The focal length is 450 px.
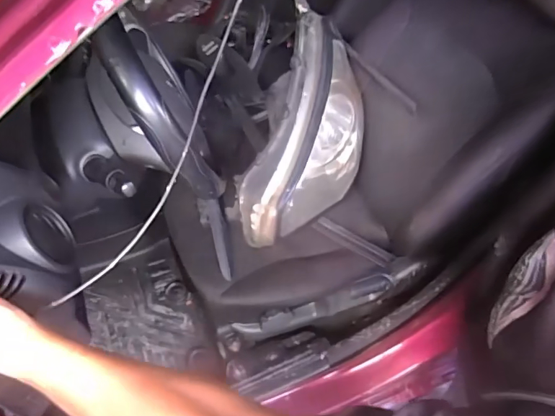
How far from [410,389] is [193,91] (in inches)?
34.42

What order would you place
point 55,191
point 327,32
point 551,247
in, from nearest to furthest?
point 551,247, point 55,191, point 327,32

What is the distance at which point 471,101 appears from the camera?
895 millimetres

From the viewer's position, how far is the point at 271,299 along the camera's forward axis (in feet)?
2.863

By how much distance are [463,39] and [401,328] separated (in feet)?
1.975

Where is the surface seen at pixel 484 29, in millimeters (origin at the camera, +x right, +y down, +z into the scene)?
(397, -343, 936)

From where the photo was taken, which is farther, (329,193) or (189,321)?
(189,321)

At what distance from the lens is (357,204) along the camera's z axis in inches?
44.18

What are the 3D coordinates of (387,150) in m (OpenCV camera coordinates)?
(0.235, -0.120, 1.004)

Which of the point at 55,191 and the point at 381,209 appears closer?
the point at 55,191

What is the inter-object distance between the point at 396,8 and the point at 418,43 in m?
0.114

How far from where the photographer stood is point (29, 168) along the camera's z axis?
23.24 inches

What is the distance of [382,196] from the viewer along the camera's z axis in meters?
1.053

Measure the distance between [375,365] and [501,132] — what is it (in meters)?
0.536

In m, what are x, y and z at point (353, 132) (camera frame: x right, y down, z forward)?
(0.168, -0.166, 1.039)

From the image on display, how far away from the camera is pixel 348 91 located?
99.4 centimetres

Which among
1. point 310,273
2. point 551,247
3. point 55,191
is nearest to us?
point 551,247

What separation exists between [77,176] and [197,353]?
589mm

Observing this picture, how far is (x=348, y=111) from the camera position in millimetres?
1003

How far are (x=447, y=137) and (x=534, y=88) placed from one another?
0.161 meters

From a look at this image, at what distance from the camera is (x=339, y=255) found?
1.012 m

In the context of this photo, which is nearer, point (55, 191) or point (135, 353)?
point (55, 191)

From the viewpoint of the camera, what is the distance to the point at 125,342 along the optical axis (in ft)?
3.452
